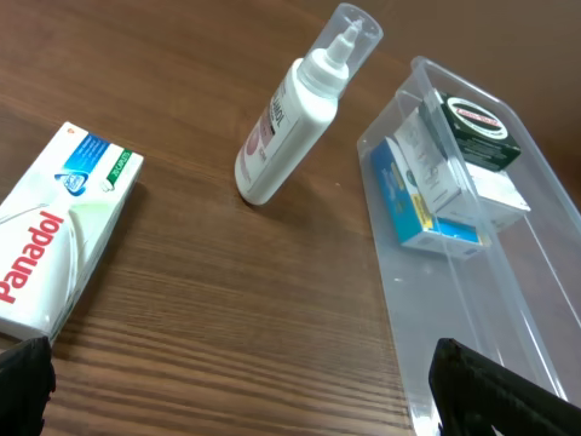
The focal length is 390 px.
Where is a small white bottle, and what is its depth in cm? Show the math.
Position in the image: (300, 110)
Opposite edges: (277, 89), (331, 122)
Apparent size = sqrt((331 - 277)**2 + (122 - 89)**2) = 63 px
Physical size ~ 4.0 cm
Depth = focal length * physical size / apparent size = 390 * 4.0 / 63 = 24.8 cm
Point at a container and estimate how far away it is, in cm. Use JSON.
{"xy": [556, 325], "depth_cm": 29.1}
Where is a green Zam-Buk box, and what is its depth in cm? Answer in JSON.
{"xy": [489, 147], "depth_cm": 31.6}
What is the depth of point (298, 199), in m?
0.33
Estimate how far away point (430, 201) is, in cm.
28.2
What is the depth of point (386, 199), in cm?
33.5
